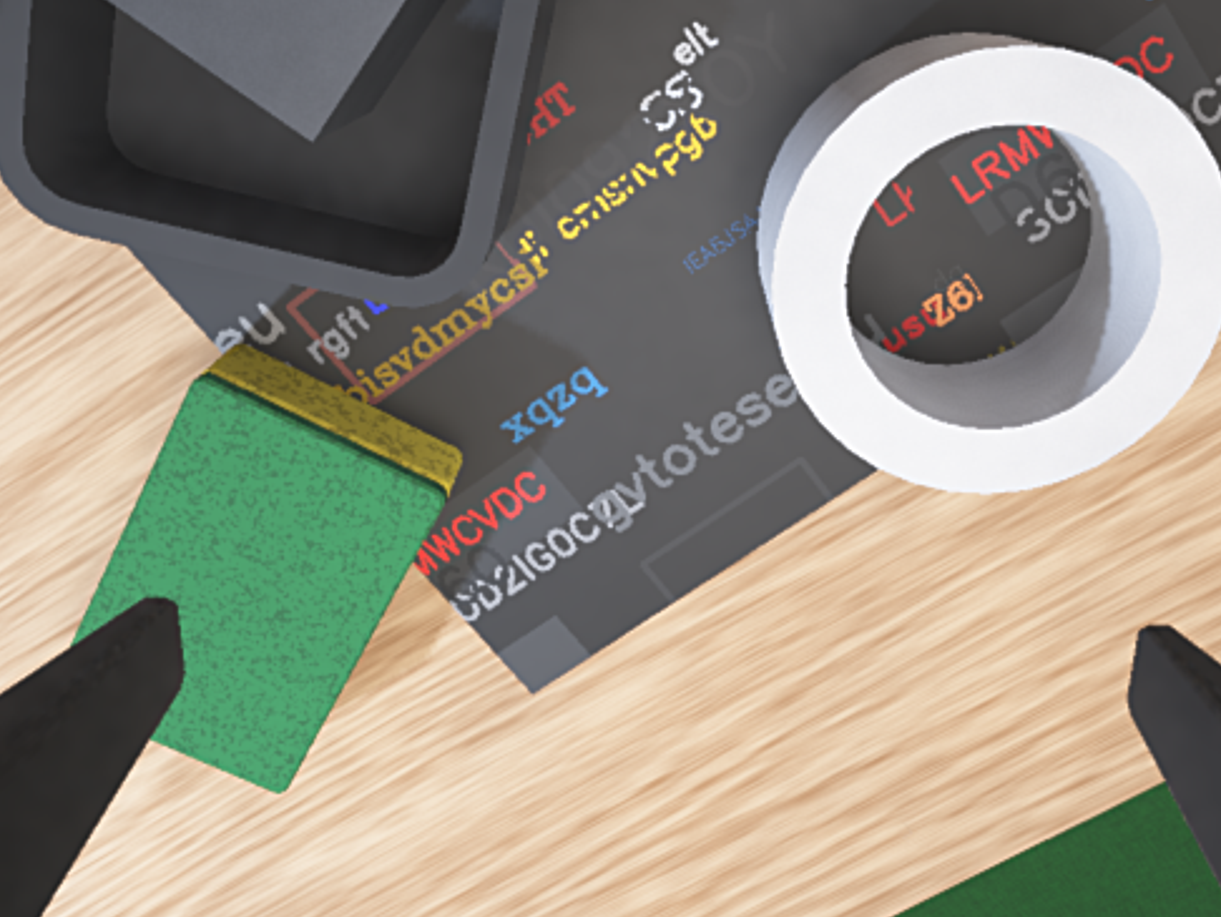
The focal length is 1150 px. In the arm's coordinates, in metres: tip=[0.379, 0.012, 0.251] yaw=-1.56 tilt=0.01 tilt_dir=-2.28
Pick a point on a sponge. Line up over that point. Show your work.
Sponge: at (272, 553)
Spot straight below the gripper: (666, 183)
Error right in the image ≈ -0.104 m
Error up in the image ≈ -0.100 m
Image right, in the arm's axes = (cos(yaw), sin(yaw)) = (cos(-1.56), sin(-1.56)) = (0.011, -1.000)
Image up, in the arm's axes = (-sin(yaw), cos(yaw)) = (1.000, 0.011)
Move = error right × image right + error up × image up = -0.104 × (0.011, -1.000) + (-0.100) × (1.000, 0.011) = (-0.101, 0.103) m
New position = tip + move = (0.379, 0.012) + (-0.101, 0.103) = (0.278, 0.115) m
Distance to move = √((-0.101)² + 0.103²) = 0.144 m
Lined up already (within 0.02 m)? 0.144 ≥ 0.02, so no
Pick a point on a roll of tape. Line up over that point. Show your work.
Roll of tape: at (1104, 325)
Spot straight below the gripper: (666, 183)
Error right in the image ≈ 0.116 m
Error up in the image ≈ -0.028 m
Image right, in the arm's axes = (cos(yaw), sin(yaw)) = (cos(-1.56), sin(-1.56)) = (0.011, -1.000)
Image up, in the arm's axes = (-sin(yaw), cos(yaw)) = (1.000, 0.011)
Move = error right × image right + error up × image up = 0.116 × (0.011, -1.000) + (-0.028) × (1.000, 0.011) = (-0.027, -0.116) m
New position = tip + move = (0.379, 0.012) + (-0.027, -0.116) = (0.352, -0.104) m
Distance to move = √((-0.027)² + (-0.116)²) = 0.119 m
Lined up already (within 0.02 m)? 0.119 ≥ 0.02, so no
